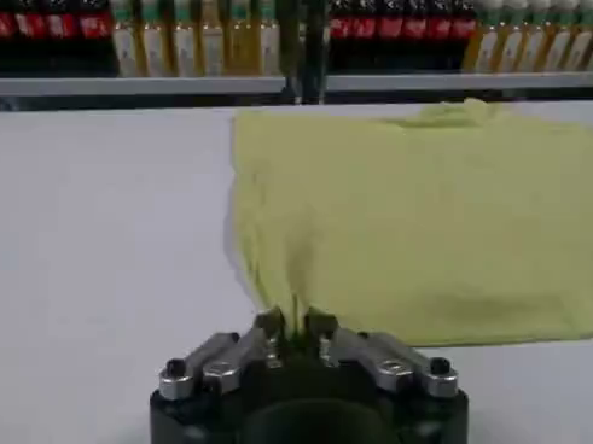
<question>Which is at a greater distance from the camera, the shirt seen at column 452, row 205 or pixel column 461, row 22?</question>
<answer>pixel column 461, row 22</answer>
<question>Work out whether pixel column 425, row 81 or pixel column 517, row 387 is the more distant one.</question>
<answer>pixel column 425, row 81</answer>
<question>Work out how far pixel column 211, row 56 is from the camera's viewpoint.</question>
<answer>103.1 centimetres</answer>
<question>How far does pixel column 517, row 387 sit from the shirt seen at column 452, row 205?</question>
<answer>19.3 centimetres</answer>
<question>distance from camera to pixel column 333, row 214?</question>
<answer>35.1 centimetres</answer>
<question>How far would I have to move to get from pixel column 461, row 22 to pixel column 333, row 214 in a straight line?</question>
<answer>103.8 centimetres</answer>
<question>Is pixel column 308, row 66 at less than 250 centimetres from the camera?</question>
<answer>yes</answer>
